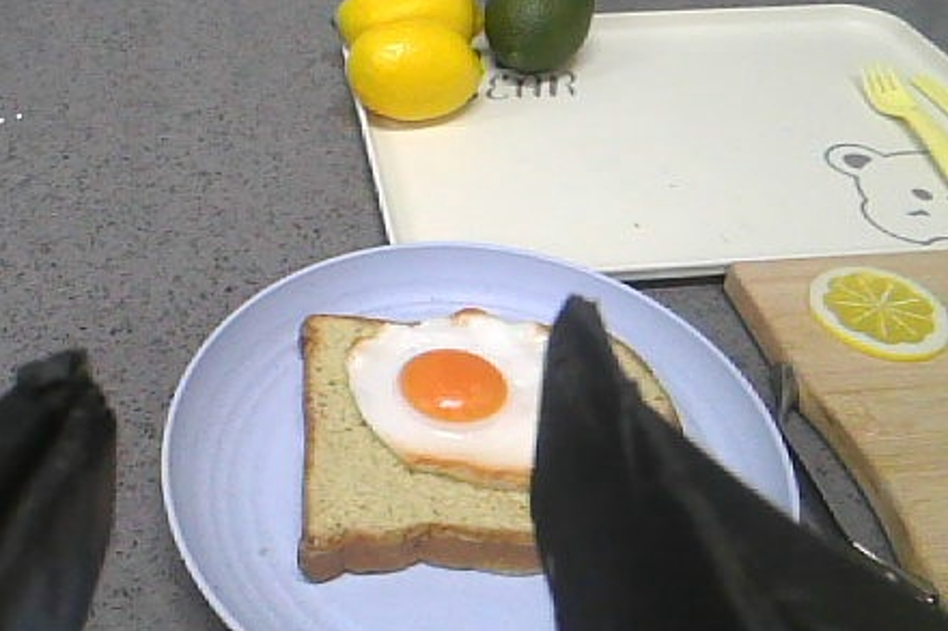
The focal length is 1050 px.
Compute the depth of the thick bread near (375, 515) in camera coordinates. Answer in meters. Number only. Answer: 0.363
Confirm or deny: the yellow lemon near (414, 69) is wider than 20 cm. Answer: no
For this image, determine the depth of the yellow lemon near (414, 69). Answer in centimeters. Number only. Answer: 58.3
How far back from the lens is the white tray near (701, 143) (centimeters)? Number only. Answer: 60.1
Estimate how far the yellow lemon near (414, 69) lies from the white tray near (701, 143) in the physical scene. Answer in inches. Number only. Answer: 6.7
